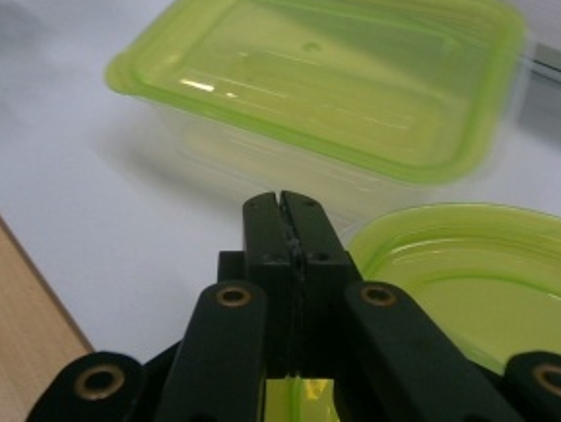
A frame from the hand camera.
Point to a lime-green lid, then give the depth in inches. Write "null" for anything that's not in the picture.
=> (336, 78), 9.3 inches
